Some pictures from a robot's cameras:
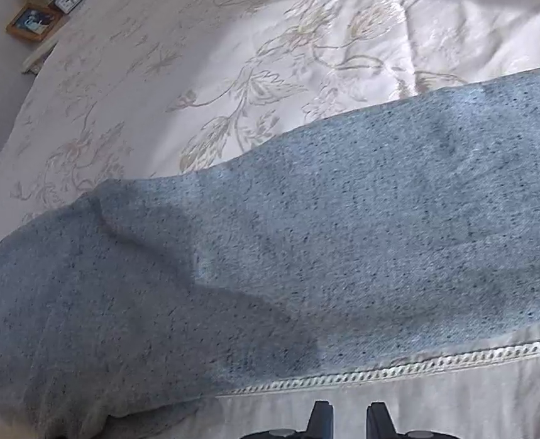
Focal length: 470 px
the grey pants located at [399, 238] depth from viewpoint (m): 0.265
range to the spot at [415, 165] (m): 0.287
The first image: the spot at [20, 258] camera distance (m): 0.498
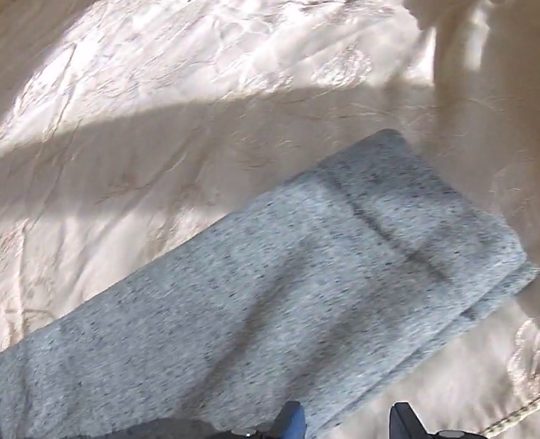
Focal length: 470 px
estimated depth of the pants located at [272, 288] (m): 0.261
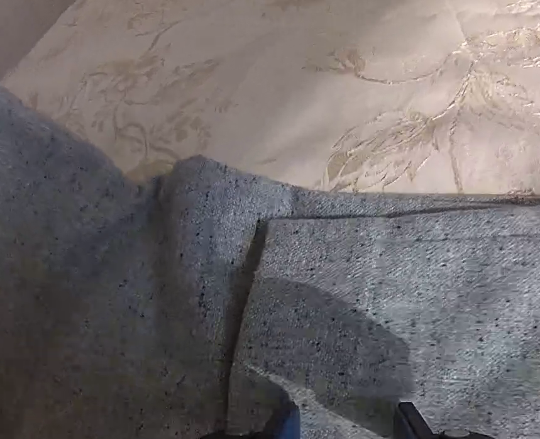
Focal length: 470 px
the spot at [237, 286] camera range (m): 0.208
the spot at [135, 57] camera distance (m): 0.464
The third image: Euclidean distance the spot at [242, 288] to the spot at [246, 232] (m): 0.031
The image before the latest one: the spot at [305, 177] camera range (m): 0.311
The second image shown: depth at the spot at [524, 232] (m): 0.232
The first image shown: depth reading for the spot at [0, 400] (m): 0.410
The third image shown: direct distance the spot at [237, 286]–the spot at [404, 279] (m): 0.074
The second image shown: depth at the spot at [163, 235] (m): 0.318
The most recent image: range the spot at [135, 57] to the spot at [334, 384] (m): 0.414
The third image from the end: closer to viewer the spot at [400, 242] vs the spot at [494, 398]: spot at [494, 398]
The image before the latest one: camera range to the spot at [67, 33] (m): 0.908
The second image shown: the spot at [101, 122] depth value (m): 0.477
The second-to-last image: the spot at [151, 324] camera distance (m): 0.273
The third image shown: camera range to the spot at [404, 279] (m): 0.178
